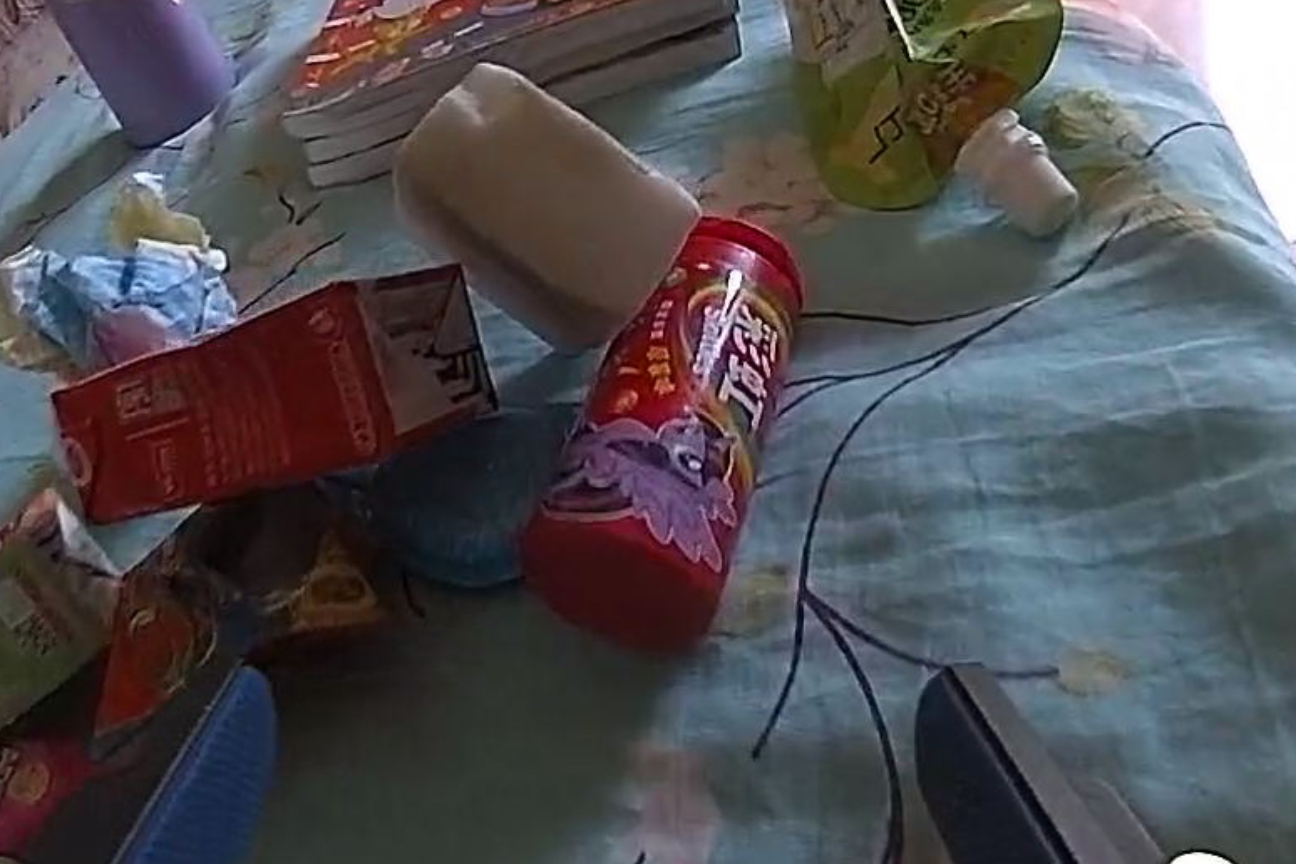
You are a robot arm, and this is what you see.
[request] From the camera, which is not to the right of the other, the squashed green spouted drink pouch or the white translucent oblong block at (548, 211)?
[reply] the white translucent oblong block
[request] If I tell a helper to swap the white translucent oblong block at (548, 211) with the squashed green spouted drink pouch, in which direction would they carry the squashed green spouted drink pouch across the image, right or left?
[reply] left
